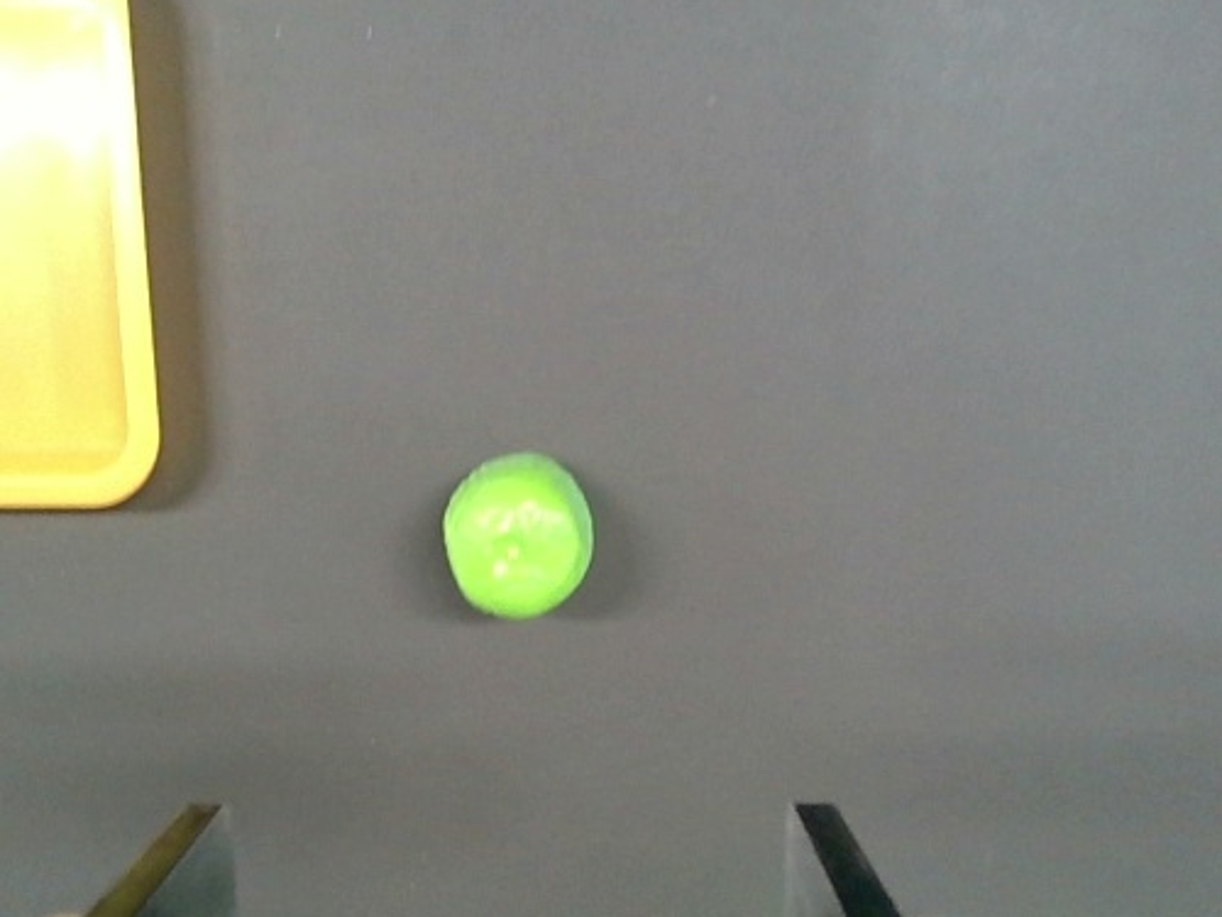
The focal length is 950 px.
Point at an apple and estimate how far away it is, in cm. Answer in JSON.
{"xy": [519, 536], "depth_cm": 42.2}
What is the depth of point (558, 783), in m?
0.51
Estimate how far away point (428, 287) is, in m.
0.47
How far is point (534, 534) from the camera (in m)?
0.42
